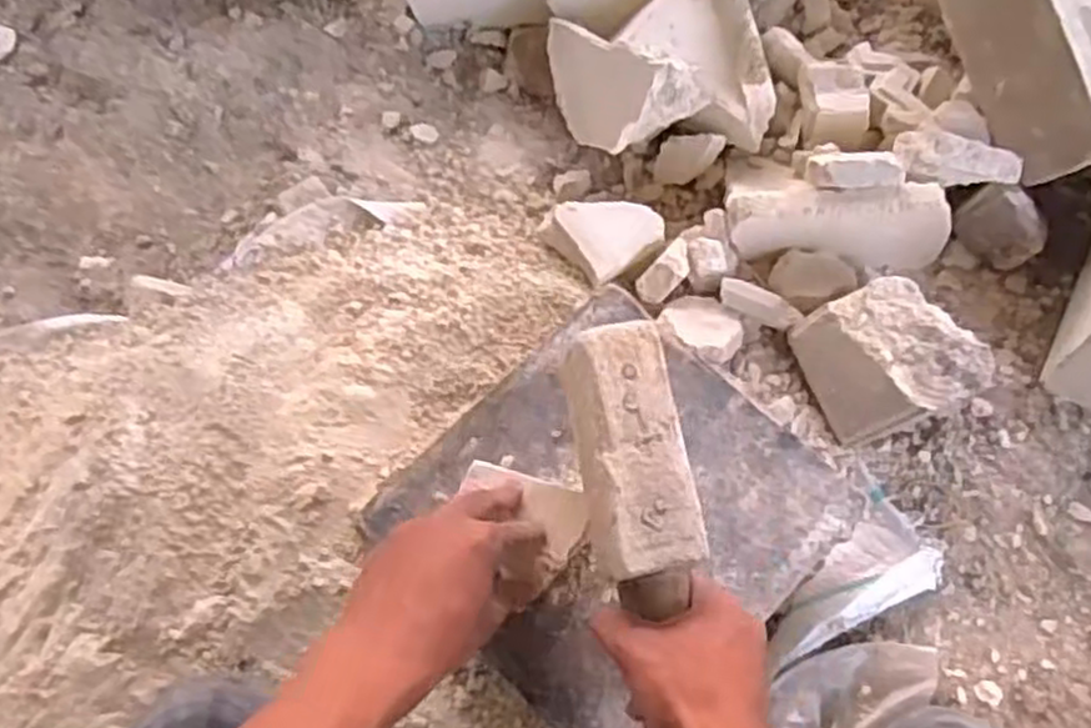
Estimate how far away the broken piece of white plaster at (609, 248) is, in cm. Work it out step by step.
Edge pixels: (538, 232), (665, 232)
Actual size ~ 10.2 cm
Size in the image = 665 - 538 = 127 px
Focal length ~ 930 px
Depth = focal length * actual size / size in the image = 930 * 10.2 / 127 = 74.7 cm
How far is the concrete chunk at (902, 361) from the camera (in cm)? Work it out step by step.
Edge pixels: (829, 428), (989, 346)
Actual size ~ 13.6 cm
Size in the image = sqrt((989 - 829)**2 + (428 - 346)**2) = 180 px
Depth = focal length * actual size / size in the image = 930 * 13.6 / 180 = 70.3 cm
